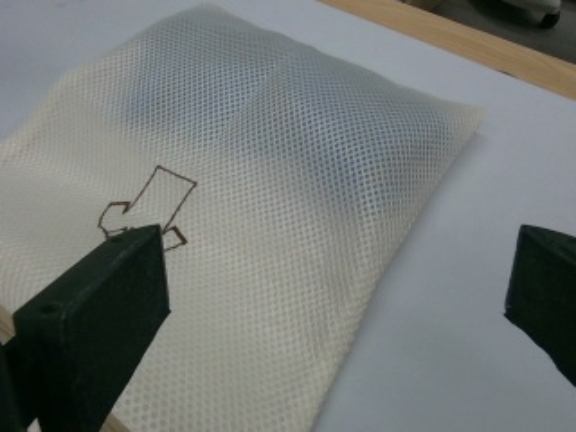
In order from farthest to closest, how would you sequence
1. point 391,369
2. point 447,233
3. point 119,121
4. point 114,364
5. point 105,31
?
point 105,31
point 119,121
point 447,233
point 391,369
point 114,364

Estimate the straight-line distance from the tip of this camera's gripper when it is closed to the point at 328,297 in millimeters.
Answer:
111

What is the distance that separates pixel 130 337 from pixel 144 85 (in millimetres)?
257

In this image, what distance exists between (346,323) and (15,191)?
0.235 m

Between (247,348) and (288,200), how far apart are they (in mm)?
91

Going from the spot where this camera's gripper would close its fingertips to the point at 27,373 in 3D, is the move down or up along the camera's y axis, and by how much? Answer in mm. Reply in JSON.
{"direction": "down", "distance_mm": 19}

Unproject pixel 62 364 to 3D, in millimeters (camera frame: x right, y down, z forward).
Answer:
(-36, 24, 63)

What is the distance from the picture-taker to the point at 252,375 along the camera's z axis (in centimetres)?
19.8

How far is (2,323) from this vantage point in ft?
0.697

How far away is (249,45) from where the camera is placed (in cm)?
30.3

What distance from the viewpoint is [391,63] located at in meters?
0.355

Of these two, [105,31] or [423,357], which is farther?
[105,31]

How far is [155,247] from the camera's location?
0.090m

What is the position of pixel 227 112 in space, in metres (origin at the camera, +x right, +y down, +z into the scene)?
(-0.042, -0.073, 0.276)

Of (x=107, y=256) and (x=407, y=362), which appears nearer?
(x=107, y=256)

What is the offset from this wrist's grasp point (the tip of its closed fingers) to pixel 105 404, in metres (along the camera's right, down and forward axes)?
(-0.047, 0.028, -0.039)

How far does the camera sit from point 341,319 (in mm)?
208

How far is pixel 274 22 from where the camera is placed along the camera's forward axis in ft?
1.302

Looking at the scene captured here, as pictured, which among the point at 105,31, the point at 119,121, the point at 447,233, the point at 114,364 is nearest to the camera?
the point at 114,364

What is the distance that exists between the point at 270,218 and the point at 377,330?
3.57 inches

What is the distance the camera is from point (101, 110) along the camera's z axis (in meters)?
0.296

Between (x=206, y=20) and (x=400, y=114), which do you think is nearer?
(x=400, y=114)

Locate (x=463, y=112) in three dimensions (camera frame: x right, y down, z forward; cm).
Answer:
(12.8, -7.5, 27.9)

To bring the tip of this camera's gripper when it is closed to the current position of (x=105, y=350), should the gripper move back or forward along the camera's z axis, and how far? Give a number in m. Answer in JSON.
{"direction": "back", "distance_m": 0.040}

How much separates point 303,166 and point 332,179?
0.83 inches

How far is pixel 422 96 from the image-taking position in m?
0.284

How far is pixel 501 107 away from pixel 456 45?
4.40 inches
